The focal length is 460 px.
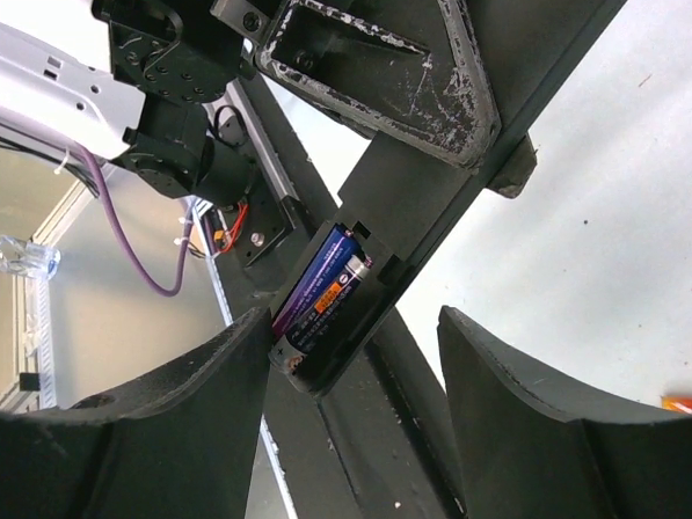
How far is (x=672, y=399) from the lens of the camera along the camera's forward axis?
0.245 meters

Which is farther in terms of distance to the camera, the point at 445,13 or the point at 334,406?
the point at 334,406

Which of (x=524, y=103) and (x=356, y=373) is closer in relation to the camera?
(x=524, y=103)

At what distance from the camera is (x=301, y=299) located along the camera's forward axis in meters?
0.142

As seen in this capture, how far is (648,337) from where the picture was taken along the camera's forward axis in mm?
260

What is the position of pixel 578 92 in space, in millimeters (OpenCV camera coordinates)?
(169, -122, 323)

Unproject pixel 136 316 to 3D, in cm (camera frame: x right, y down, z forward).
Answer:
(-26.9, 7.4, 58.6)

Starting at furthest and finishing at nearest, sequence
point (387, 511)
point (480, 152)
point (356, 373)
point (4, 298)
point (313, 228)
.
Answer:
point (4, 298)
point (313, 228)
point (356, 373)
point (387, 511)
point (480, 152)

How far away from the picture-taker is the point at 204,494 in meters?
0.083

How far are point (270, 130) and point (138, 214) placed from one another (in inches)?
10.02

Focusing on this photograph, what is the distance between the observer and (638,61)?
303mm

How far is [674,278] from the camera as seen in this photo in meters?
0.260

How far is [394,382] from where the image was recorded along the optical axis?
35.4cm

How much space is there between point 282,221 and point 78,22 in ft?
0.812

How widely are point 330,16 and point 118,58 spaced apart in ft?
0.532

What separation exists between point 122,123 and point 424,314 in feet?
0.930

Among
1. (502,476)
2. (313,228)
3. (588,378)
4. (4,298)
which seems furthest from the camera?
(4,298)

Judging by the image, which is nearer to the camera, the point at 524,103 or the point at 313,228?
the point at 524,103

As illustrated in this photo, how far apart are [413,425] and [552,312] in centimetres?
13.0

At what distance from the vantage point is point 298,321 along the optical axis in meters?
0.142

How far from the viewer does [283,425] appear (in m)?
0.397

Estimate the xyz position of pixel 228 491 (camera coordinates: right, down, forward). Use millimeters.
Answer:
(-25, 50, 97)

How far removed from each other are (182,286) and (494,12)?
493 millimetres
